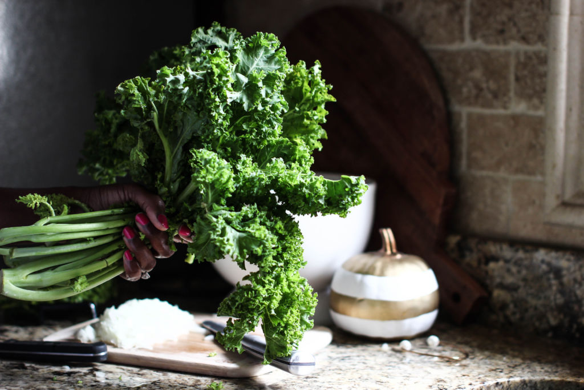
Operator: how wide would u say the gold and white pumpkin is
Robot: The width across the gold and white pumpkin works out to 14.0 cm.
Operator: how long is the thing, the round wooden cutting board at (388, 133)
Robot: In the real world, the longest dimension of the round wooden cutting board at (388, 133) is about 48.8 cm.
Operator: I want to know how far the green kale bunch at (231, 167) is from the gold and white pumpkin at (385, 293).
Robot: The straight-line distance between the green kale bunch at (231, 167) and the gold and white pumpkin at (385, 293) is 30.8 cm.
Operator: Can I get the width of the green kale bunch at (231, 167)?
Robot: The green kale bunch at (231, 167) measures 25.1 cm across.
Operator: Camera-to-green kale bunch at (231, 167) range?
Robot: The estimated depth of the green kale bunch at (231, 167) from the camera is 97.5 cm.
